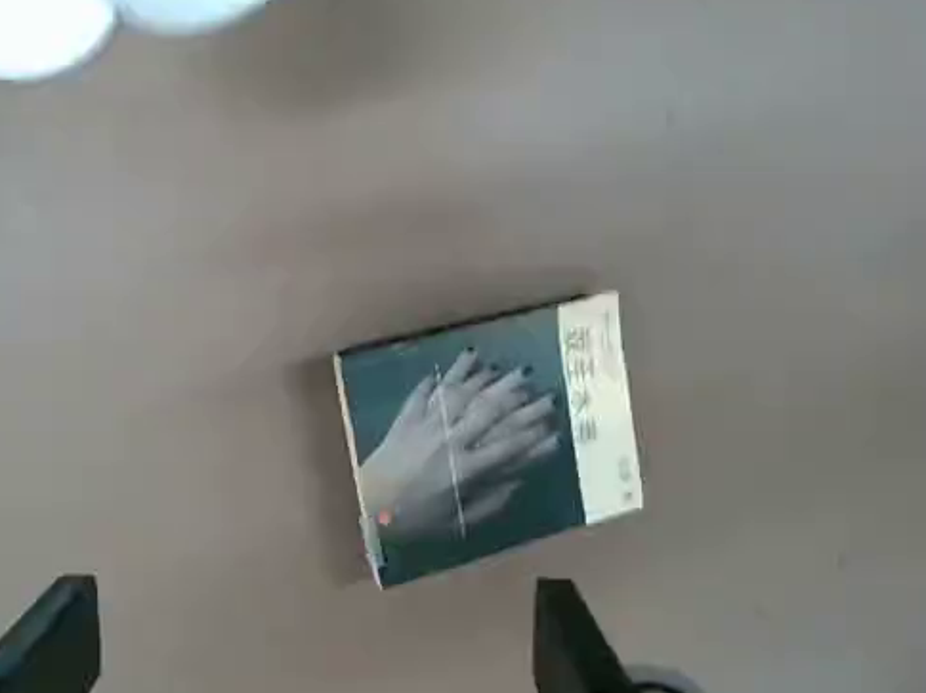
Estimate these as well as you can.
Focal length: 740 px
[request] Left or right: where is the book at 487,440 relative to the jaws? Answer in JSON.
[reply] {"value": "right"}
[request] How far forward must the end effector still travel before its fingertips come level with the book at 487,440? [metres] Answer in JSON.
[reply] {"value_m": 0.35}
